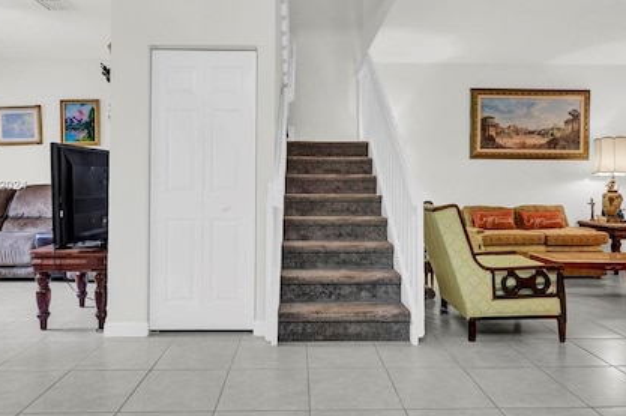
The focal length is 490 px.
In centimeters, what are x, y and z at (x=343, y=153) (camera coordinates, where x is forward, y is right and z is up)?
(579, 36, 64)

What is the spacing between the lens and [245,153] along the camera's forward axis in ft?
12.2

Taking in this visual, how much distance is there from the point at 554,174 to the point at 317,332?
5007 millimetres

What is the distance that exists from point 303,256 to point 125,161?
5.12 feet

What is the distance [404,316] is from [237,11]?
2558 millimetres

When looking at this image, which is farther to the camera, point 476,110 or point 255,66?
point 476,110

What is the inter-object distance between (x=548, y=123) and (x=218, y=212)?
5.31 m

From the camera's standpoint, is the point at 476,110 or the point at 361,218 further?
the point at 476,110

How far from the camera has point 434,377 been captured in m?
2.92

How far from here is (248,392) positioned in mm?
2709

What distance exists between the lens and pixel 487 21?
5.20 metres

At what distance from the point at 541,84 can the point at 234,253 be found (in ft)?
17.9

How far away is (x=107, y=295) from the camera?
12.3 feet

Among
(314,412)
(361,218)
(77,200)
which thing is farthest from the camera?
(361,218)

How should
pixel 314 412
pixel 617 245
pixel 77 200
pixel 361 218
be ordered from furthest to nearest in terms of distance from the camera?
pixel 617 245, pixel 361 218, pixel 77 200, pixel 314 412

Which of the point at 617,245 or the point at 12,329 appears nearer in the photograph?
the point at 12,329

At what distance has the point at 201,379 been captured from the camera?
2.90 metres

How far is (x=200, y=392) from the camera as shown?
271 centimetres

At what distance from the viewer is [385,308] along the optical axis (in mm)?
3614

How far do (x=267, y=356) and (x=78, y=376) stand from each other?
113cm

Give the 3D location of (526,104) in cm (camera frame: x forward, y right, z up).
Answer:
(692, 303, 147)

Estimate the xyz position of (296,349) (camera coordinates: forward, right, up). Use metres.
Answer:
(3.40, -0.11, -0.96)

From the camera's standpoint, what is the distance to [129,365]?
312 centimetres
